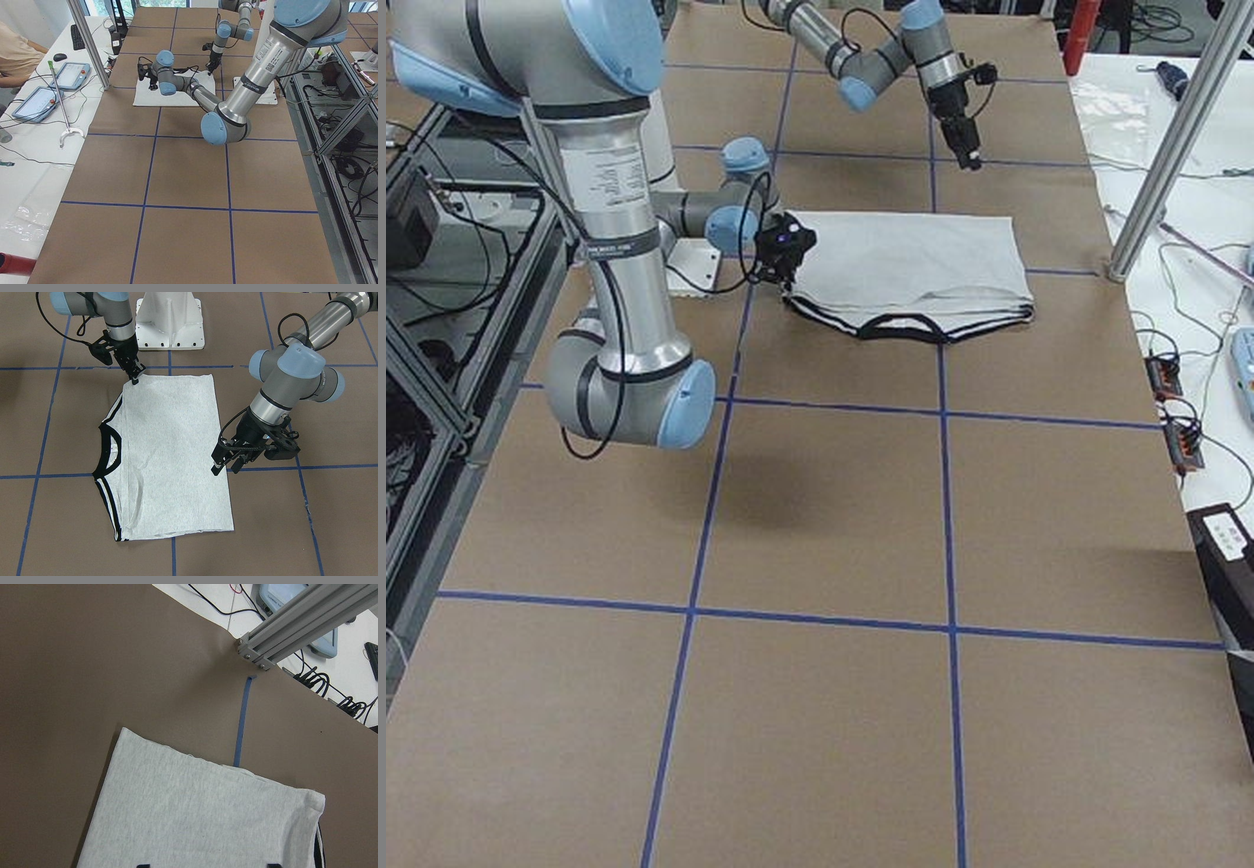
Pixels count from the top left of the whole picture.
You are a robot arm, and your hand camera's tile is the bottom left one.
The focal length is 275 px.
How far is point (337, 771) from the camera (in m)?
0.51
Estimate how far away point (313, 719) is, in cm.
51.8
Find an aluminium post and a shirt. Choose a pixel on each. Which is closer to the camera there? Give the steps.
Aluminium post: pixel (295, 619), depth ≈ 36.7 cm
Shirt: pixel (195, 815), depth ≈ 33.2 cm
Depths: 33.2 < 36.7
Closer to the camera: shirt
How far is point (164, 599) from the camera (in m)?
0.40
